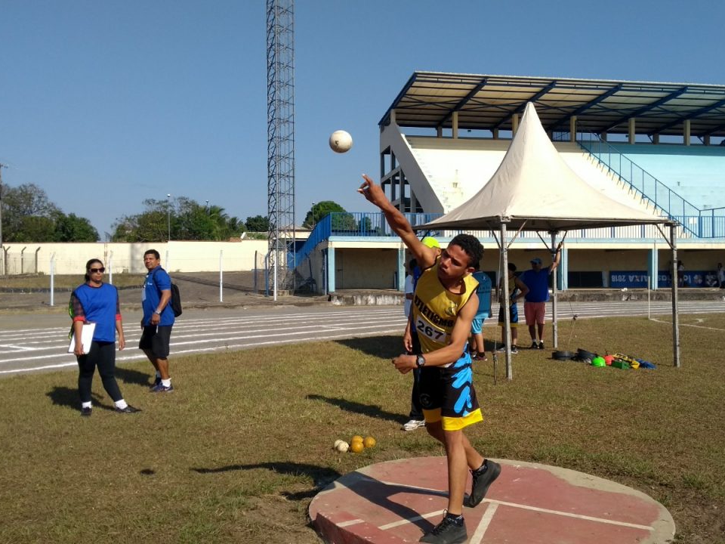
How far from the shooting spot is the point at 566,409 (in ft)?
27.5

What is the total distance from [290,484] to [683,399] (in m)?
5.42

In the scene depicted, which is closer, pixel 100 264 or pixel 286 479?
pixel 286 479

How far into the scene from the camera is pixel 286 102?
36763 millimetres

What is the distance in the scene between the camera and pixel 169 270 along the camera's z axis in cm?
5127

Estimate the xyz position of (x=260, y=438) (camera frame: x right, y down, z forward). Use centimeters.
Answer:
(-100, 163, 724)

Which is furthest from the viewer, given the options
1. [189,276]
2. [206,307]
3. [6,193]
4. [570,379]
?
[6,193]

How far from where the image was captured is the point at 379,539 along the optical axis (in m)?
4.53

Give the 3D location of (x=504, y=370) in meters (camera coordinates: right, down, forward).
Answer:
(2.18, 1.52, 11.13)

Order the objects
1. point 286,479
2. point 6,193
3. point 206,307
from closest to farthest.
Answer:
point 286,479
point 206,307
point 6,193

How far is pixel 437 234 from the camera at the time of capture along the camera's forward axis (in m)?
32.4

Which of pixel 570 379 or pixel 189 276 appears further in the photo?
pixel 189 276

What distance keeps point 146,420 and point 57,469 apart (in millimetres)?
1896

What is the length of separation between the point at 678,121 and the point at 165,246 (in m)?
36.7

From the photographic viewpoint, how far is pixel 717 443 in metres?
6.70

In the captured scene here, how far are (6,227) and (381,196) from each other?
78.6m

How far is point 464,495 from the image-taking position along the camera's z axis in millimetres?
5320

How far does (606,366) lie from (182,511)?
8.25m

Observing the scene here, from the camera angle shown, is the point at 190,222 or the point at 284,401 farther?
the point at 190,222

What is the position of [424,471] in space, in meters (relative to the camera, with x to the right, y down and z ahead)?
(0.51, 1.63, 5.98)

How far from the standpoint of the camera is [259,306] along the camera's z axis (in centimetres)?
2867

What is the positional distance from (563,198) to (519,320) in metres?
8.87

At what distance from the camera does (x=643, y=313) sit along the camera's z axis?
2352 cm
